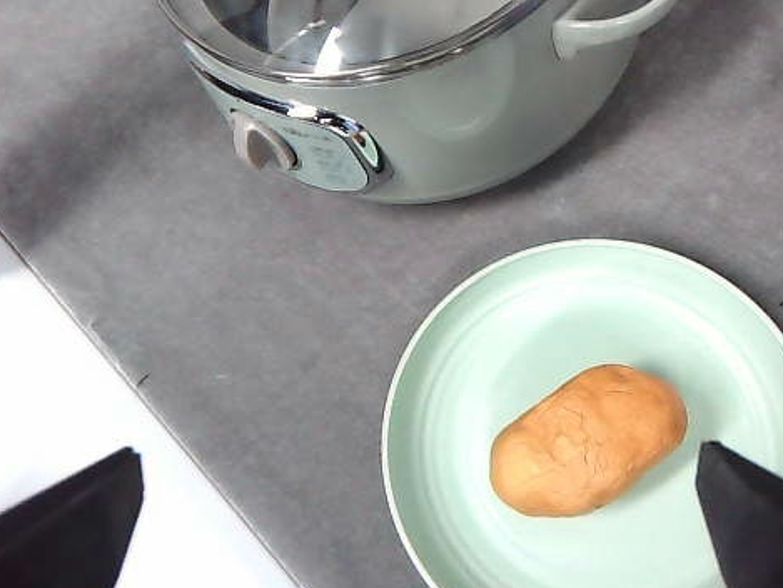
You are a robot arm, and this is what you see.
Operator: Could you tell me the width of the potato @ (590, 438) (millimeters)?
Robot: 50
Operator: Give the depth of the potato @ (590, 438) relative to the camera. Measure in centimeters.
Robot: 32.5
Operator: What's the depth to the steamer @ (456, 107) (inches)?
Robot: 13.4
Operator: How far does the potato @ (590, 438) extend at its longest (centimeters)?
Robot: 9.1
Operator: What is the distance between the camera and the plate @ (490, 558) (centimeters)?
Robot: 36.5
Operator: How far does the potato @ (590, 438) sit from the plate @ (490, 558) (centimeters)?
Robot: 8.6
